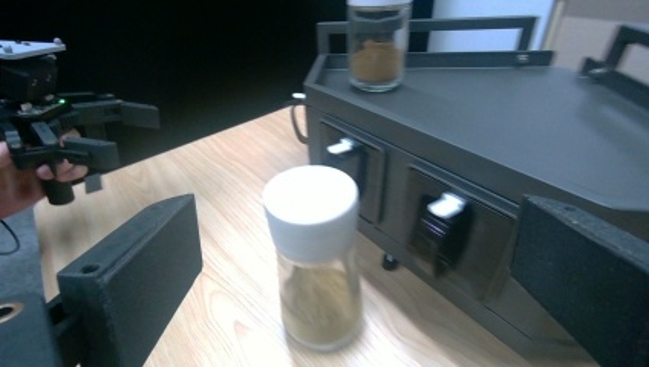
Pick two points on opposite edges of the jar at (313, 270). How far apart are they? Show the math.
True size ≈ 13.9 cm
Edges: (309, 165), (316, 349)
Apparent size = sqrt((316 - 309)^2 + (349 - 165)^2) = 184 px
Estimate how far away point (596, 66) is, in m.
0.344
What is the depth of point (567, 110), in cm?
29.3
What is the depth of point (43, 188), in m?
0.372
